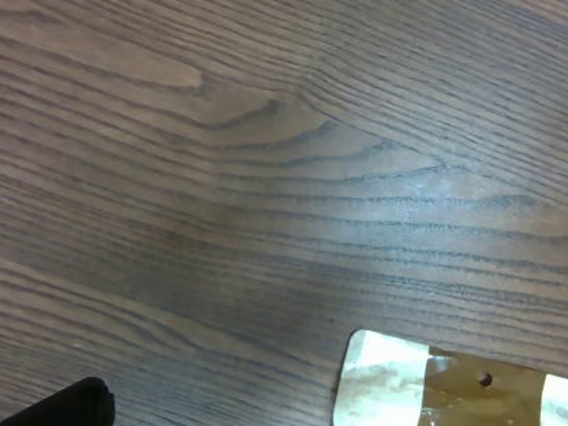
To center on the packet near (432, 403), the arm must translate right.
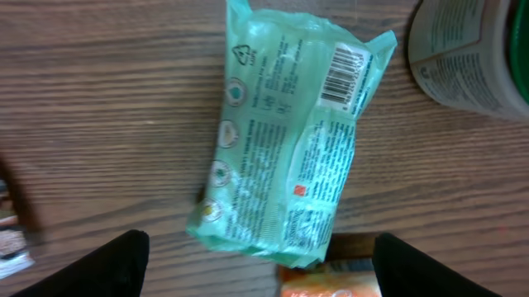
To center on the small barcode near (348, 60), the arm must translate right.
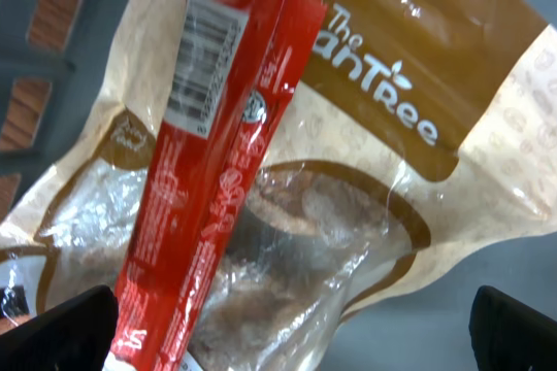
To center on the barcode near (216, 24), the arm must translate left.
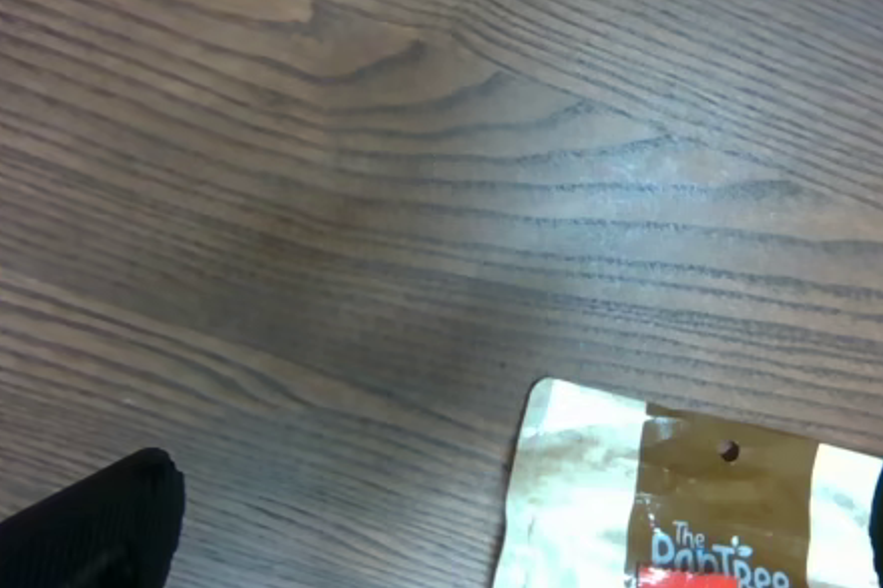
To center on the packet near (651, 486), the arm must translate right.
